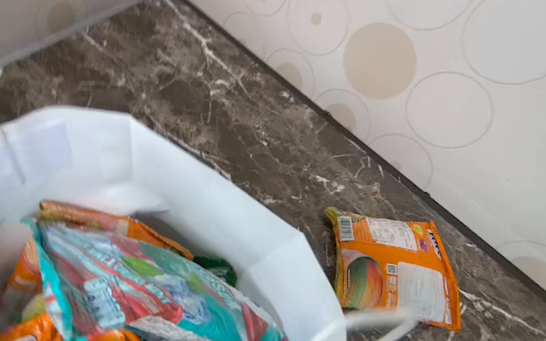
**Give the depth of the spot at pixel (x=408, y=114) relative to the camera. Round it. Use a full sentence.**
The camera is separated from the spot at pixel (x=408, y=114) by 24 inches.

**Can you tell how far the snacks near (x=119, y=296) is from the camera? Round it. Use a full sentence.**
From where the picture was taken, the snacks near (x=119, y=296) is about 8 inches away.

**How far away does the spot at pixel (x=355, y=39) sit from the point where this was shot? Round it. Use a full sentence.**
The estimated depth of the spot at pixel (x=355, y=39) from the camera is 24 inches.

**depth check: the spot at pixel (x=94, y=209) vs the spot at pixel (x=513, y=88), which is farther
Use a full sentence.**
Of the spot at pixel (x=94, y=209) and the spot at pixel (x=513, y=88), the camera is farther from the spot at pixel (x=513, y=88).

**Find the distance between the spot at pixel (x=448, y=12) and the camera. Round it. Use a full sentence.**
The spot at pixel (x=448, y=12) has a depth from the camera of 21 inches.

**Let me know the depth of the spot at pixel (x=499, y=275). Round it. Use a full sentence.**
The spot at pixel (x=499, y=275) has a depth from the camera of 23 inches.

**Tell me the distance from the viewpoint to the spot at pixel (x=542, y=132). Round it. Use a full sentence.**
The spot at pixel (x=542, y=132) lies at roughly 21 inches from the camera.

**In three-dimensional space, how far apart are the spot at pixel (x=448, y=12) and the snacks near (x=119, y=296)? Round it. Use a full sentence.**
A string stretched from the spot at pixel (x=448, y=12) to the snacks near (x=119, y=296) would measure 20 inches.

